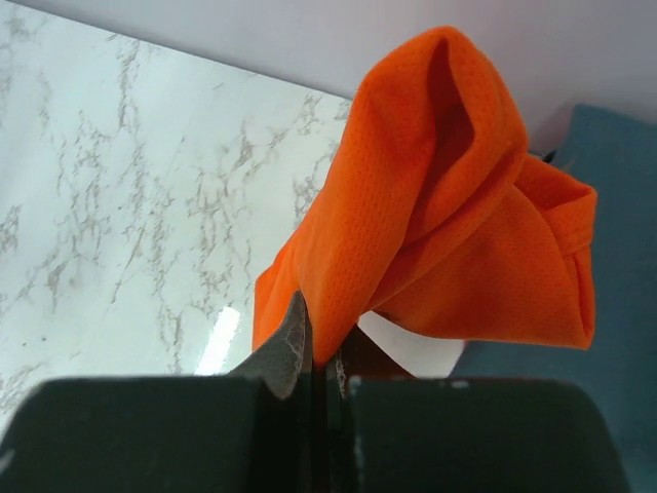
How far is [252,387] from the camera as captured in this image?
36mm

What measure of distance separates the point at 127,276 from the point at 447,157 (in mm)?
373

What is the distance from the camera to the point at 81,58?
1.479 ft

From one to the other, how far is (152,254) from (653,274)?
399 millimetres

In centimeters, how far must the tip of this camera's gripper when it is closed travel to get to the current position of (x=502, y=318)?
7.0

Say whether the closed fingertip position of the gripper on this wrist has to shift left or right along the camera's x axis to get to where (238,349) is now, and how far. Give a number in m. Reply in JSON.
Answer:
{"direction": "left", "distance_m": 0.079}

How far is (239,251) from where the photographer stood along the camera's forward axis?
0.385 metres

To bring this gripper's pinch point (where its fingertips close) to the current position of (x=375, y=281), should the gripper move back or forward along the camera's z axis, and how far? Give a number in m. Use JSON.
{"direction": "back", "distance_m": 0.049}

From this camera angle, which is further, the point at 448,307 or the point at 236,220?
the point at 236,220

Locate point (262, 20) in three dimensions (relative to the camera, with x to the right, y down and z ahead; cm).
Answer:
(-5.3, -18.6, 32.6)

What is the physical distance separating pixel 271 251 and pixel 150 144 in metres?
0.178

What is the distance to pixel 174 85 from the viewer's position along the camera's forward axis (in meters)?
0.426

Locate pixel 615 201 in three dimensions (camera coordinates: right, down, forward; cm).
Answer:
(17.5, -2.8, 24.0)

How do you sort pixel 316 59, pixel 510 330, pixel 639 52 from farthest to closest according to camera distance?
pixel 316 59, pixel 639 52, pixel 510 330

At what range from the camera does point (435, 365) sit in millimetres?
342

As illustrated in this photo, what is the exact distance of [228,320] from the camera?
0.375 m

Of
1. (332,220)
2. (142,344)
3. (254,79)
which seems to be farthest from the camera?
(254,79)

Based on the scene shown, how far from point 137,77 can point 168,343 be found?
0.288 m

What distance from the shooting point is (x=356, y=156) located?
9.8 centimetres

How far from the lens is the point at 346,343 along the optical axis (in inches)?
3.81

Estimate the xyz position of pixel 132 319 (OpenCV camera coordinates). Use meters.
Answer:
(-0.189, 0.071, 0.389)

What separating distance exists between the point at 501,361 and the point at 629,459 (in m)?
0.079

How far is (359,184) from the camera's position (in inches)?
3.83

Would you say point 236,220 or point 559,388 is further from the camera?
point 236,220

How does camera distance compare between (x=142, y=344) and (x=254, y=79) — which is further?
(x=254, y=79)

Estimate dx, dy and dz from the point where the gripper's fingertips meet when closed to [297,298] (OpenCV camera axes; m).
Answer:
(-0.008, -0.004, -0.017)

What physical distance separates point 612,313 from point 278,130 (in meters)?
0.313
